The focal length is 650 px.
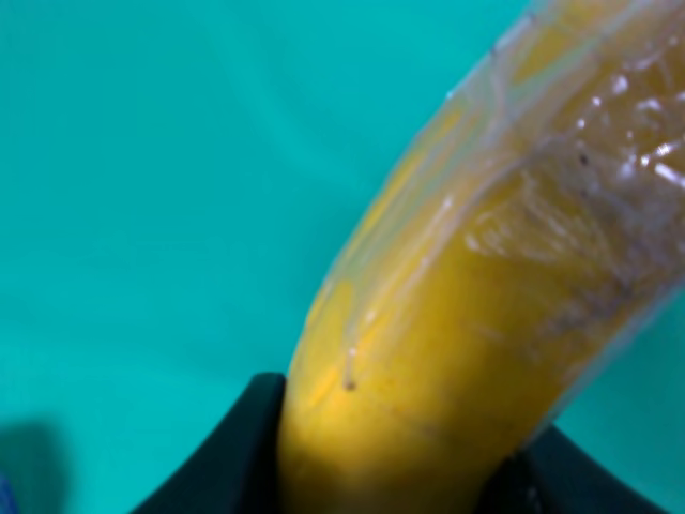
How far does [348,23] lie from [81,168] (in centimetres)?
15.9

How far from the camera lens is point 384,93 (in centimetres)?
34.7

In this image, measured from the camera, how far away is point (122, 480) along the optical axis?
307 millimetres

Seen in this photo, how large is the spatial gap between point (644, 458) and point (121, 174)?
29.4 cm

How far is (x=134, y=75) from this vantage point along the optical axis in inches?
13.44

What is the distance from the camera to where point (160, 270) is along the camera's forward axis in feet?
1.067

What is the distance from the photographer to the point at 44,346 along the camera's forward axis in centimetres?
31.7

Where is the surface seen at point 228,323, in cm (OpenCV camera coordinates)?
(-5.5, 3.5, 32.2)

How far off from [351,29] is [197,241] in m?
0.141

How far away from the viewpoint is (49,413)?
31.1cm

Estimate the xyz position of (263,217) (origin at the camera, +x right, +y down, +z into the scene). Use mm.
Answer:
(-39, -18, 331)

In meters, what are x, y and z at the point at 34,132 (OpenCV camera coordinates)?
(-0.155, -0.062, 0.334)

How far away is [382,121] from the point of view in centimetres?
34.4

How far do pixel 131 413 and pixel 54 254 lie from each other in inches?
3.44

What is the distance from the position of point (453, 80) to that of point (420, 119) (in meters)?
0.029

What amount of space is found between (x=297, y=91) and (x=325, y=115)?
2.0 cm

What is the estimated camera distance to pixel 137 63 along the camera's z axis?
1.124 feet

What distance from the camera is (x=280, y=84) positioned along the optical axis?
0.344 meters
